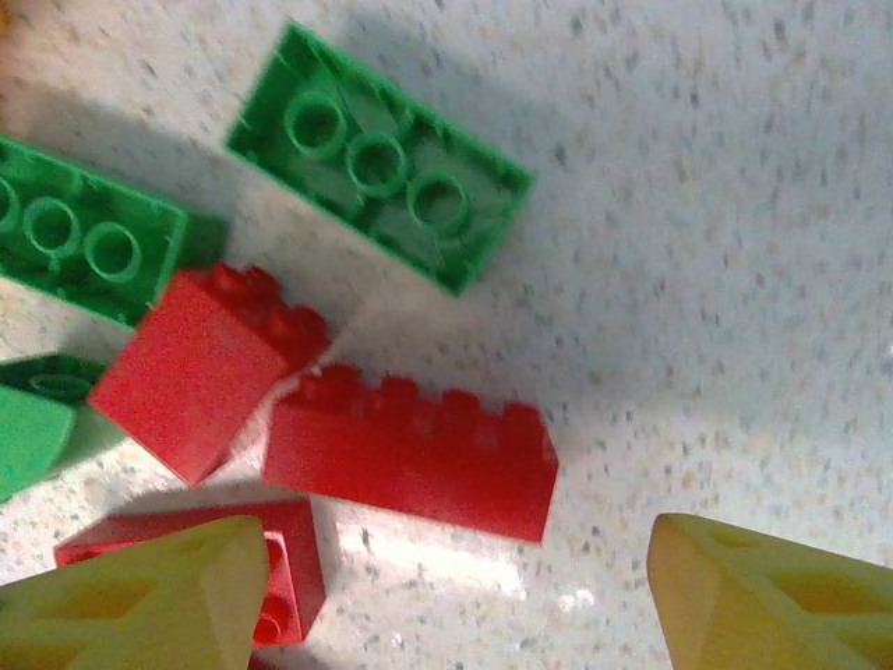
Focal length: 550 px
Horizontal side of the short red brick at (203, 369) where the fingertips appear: right
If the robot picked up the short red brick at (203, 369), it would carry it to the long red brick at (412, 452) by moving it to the right in the frame.
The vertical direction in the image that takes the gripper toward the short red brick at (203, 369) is up.
